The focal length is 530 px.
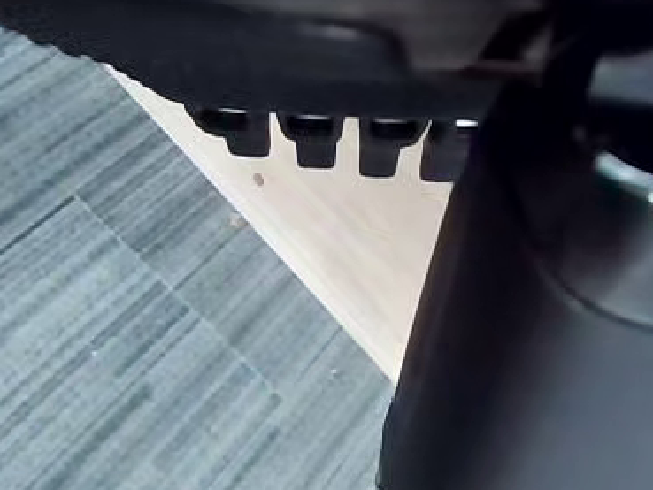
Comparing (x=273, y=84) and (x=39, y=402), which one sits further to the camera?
(x=39, y=402)

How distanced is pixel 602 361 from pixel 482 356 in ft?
0.035

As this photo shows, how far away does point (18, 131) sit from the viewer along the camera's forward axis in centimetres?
54.1

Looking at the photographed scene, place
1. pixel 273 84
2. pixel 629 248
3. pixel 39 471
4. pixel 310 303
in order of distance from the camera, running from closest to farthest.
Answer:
pixel 629 248
pixel 273 84
pixel 39 471
pixel 310 303

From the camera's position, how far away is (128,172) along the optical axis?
58.3 centimetres

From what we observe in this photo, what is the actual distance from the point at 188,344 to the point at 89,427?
0.122 metres

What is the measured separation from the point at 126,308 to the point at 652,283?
23.15 inches

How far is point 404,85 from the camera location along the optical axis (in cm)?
5.9

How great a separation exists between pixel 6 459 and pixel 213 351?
21.0cm

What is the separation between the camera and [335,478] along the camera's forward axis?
668 millimetres

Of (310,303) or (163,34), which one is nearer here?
(163,34)

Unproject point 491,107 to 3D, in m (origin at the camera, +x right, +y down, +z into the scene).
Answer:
(0.018, -0.015, 0.055)

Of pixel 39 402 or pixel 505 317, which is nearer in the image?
pixel 505 317

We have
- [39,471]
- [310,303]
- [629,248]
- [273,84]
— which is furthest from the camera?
[310,303]

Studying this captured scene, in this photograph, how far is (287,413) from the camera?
2.118 ft

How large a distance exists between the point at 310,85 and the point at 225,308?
0.577 meters

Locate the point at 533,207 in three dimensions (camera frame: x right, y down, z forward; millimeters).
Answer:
(18, -3, 44)

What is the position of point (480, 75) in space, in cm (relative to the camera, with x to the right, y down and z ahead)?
(1.6, -1.8, 5.4)

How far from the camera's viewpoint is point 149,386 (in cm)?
58.0

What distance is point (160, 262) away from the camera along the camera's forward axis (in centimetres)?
59.2

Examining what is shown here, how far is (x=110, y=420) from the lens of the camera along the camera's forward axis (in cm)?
56.2

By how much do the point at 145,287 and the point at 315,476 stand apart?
0.309 m

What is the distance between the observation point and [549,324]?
0.044 m
